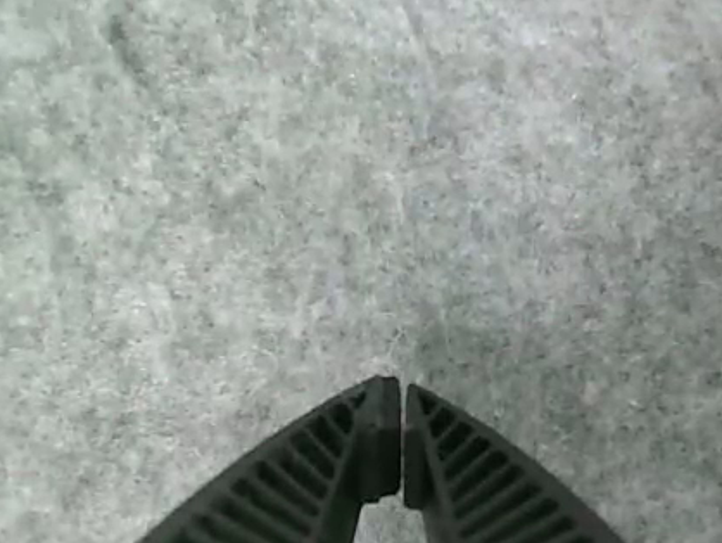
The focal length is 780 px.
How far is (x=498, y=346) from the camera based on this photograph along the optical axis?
0.136 m

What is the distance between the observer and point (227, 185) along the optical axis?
0.147 m

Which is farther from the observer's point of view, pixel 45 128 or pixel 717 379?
pixel 45 128

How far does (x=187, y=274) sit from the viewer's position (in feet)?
0.482

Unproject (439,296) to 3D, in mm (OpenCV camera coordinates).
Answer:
(14, 5, 139)

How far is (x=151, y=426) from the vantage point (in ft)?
0.476

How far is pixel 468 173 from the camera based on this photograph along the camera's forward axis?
0.461 feet

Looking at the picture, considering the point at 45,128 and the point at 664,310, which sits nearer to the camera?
the point at 664,310

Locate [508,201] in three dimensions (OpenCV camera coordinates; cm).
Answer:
(2.7, -1.3, 13.9)

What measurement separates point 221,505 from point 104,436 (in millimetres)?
57

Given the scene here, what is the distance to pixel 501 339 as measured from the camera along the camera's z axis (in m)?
0.136

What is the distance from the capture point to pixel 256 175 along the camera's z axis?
5.78 inches

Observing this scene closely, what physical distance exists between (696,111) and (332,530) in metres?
0.096

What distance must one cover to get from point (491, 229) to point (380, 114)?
0.030 m

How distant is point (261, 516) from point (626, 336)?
0.072 metres

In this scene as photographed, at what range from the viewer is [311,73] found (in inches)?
5.80

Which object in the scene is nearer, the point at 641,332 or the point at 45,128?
the point at 641,332

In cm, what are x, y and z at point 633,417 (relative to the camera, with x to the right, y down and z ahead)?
(4.7, 2.6, 13.1)

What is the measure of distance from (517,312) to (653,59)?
52mm

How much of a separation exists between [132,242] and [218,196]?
0.059ft

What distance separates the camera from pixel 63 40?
0.155 meters
